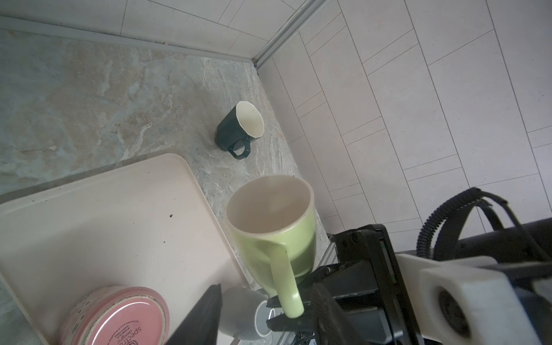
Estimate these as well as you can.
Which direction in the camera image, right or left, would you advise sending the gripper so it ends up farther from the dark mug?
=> right
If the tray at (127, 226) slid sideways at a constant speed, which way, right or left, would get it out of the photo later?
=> right
